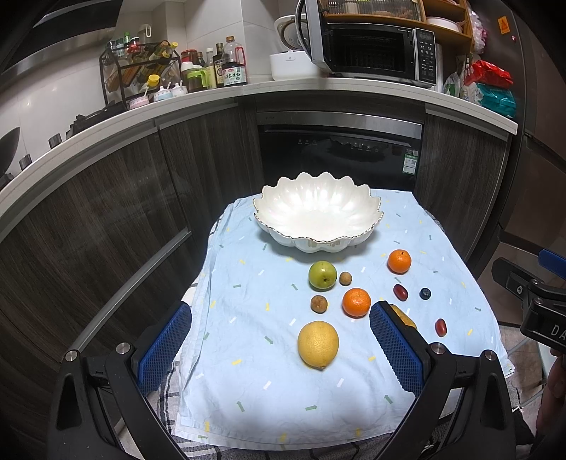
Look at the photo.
**For this photo, is pixel [157, 280] or pixel [403, 298] closer to the camera?
Options: pixel [157, 280] | pixel [403, 298]**
pixel [403, 298]

**For the log: distance between pixel [342, 125] and pixel [225, 387]?
Options: 73 cm | 39 cm**
73 cm

**Give an estimate of the distance between pixel [403, 298] and pixel [419, 300]. No need to be exact.**
3 cm

**Which one's nearer, pixel [419, 300] or pixel [225, 387]?
Options: pixel [419, 300] | pixel [225, 387]**
pixel [225, 387]

**Estimate how far pixel [339, 132] lies from pixel [130, 201] in the physical scene.
Options: 111 cm | 65 cm | 38 cm | 22 cm**
65 cm

